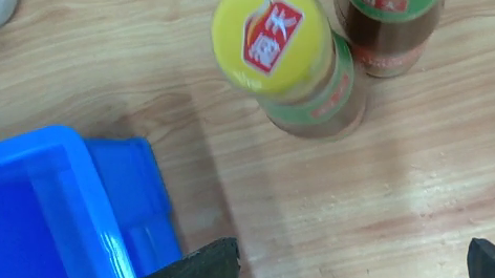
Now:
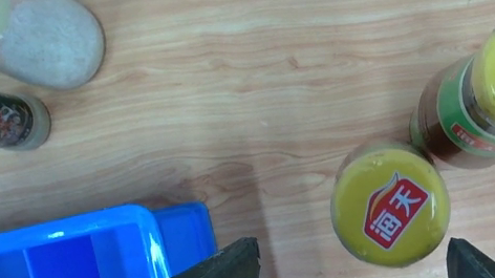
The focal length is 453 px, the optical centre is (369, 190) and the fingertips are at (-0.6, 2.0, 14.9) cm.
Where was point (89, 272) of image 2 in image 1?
[31, 210]
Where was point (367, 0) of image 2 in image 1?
out of view
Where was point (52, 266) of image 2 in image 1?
out of view
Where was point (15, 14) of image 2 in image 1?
out of view
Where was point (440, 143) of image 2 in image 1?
[361, 28]
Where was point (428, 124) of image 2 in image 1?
[343, 12]
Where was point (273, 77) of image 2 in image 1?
[200, 1]
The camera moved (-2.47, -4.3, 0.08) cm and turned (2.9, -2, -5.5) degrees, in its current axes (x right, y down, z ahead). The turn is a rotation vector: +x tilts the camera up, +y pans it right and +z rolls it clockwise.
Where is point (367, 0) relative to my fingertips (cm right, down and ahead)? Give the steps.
Match in image 1: out of view, so can't triangulate
Estimated depth ≈ 30.6 cm
Right of the camera = (x - centre x) · depth / focal length = (367 - 369) · 30.6 / 453 = -0.1 cm
Down from the camera = (y - centre y) · depth / focal length = (0 - 190) · 30.6 / 453 = -12.8 cm
From the fingertips = (right, down, depth) - fingertips = (-0.1, -12.8, 30.6) - (-0.6, 2.0, 14.9) = (0.5, -14.8, 15.7) cm
Is that point where the fingertips would close? no
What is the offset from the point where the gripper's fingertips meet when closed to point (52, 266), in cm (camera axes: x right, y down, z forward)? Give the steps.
Match in image 1: out of view, so can't triangulate
Estimated depth ≈ 27.5 cm
Right of the camera ≈ -19.5 cm
Down from the camera ≈ 4.7 cm
From the fingertips = (right, down, depth) - fingertips = (-19.5, 4.7, 27.5) - (-0.6, 2.0, 14.9) = (-18.9, 2.7, 12.6) cm
Is that point where the fingertips would close? no
